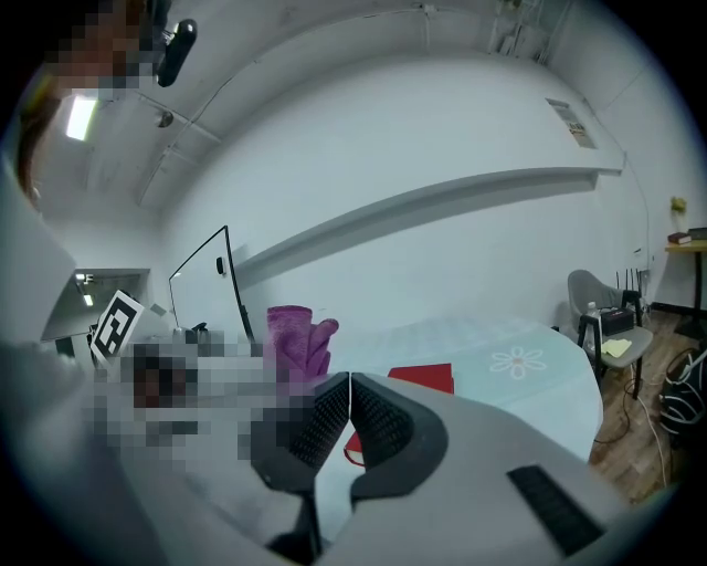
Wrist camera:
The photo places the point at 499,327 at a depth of 508 mm.
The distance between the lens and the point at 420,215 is 905 mm.
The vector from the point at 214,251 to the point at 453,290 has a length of 1551 mm.
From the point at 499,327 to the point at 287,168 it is 1457 mm.
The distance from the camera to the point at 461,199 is 838 mm.
